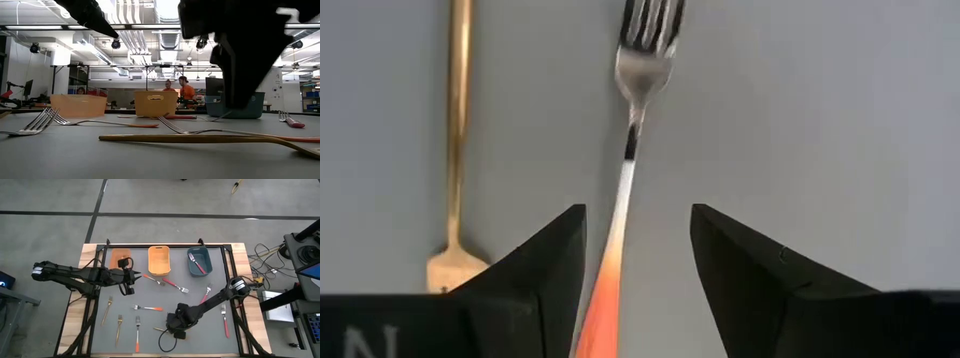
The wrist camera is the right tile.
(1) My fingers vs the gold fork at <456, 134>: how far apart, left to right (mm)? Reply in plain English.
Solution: Laterally, the gold fork at <456, 134> lies away from the gripper tips by 72 mm left.
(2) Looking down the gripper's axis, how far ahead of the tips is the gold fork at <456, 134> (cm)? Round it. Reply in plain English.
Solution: Along where the gripper points, the separation between its tips and the gold fork at <456, 134> is 3 cm.
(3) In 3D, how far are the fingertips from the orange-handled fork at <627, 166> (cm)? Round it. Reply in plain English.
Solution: The gap from the gripper tips to the orange-handled fork at <627, 166> is around 4 cm.
